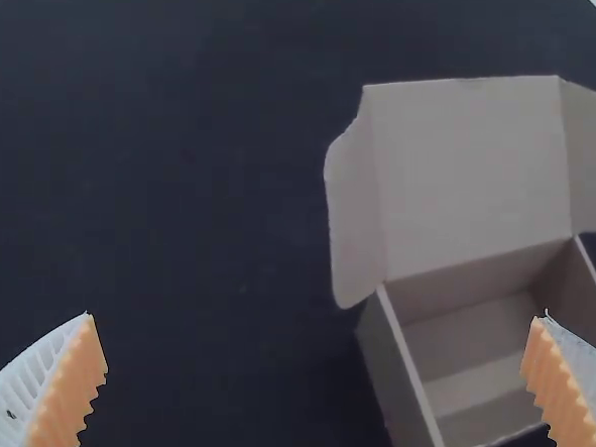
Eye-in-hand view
The z-distance from the camera to point [326, 330] is 434 mm.
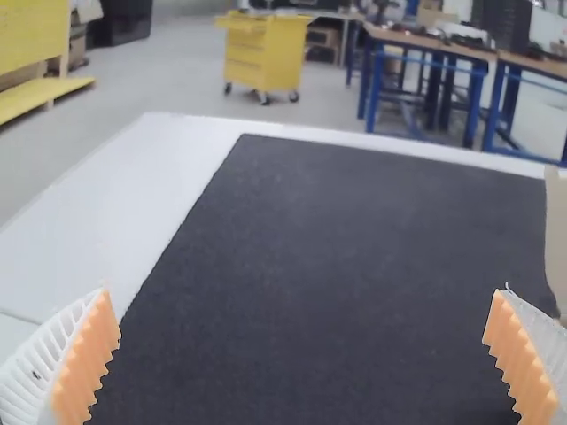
The z-distance from the camera to point [459, 83] is 4743 mm.
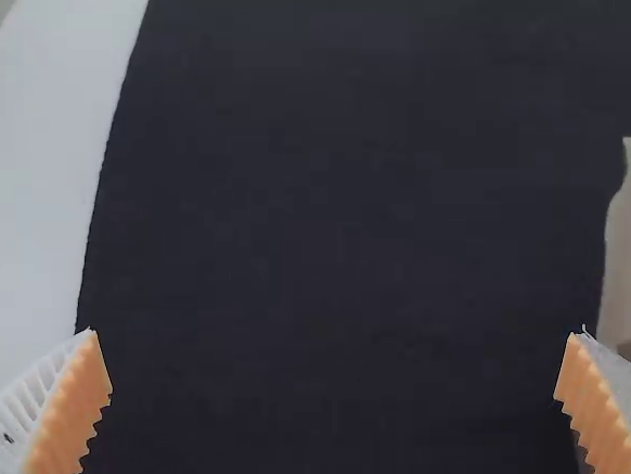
The z-distance from the camera to point [92, 163] is 553 mm.
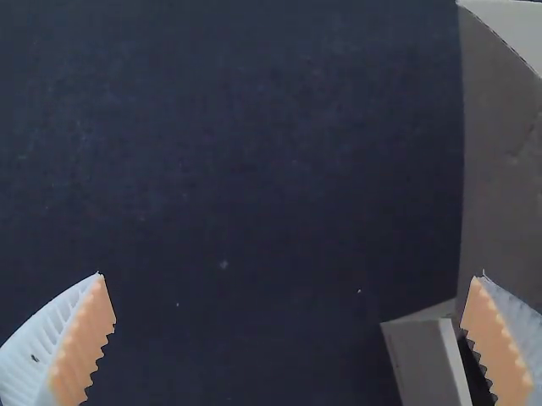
The z-distance from the camera to point [189, 287] is 263 mm.
